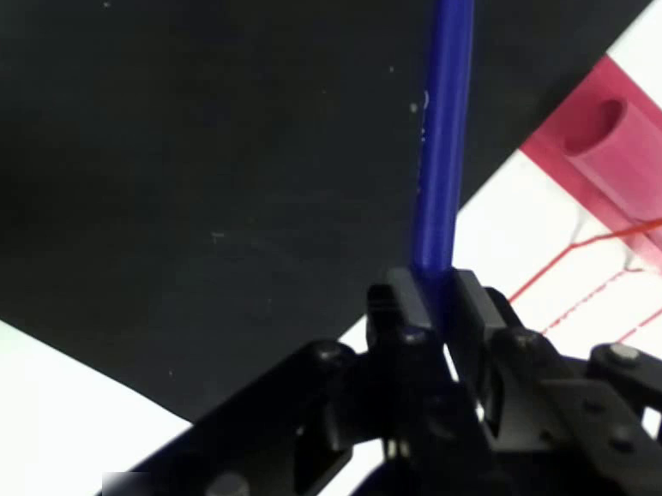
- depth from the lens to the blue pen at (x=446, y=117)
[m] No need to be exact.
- Around 0.16 m
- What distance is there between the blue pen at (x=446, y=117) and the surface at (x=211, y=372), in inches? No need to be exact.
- Around 6 in
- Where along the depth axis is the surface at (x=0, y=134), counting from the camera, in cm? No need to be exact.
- Around 21 cm
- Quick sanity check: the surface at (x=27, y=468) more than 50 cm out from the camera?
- Nope
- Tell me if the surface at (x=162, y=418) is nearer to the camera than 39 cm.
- Yep
